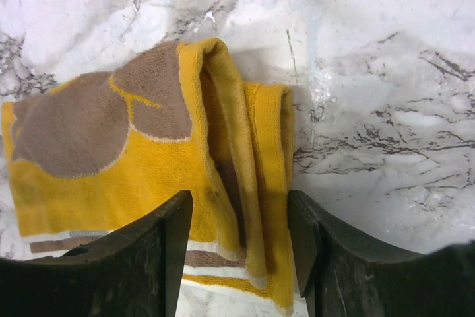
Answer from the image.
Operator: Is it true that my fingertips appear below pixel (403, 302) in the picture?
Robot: No.
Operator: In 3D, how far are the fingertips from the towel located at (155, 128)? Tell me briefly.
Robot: Something like 63 millimeters.
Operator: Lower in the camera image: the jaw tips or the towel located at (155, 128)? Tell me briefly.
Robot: In the camera image, the jaw tips appear lower than the towel located at (155, 128).
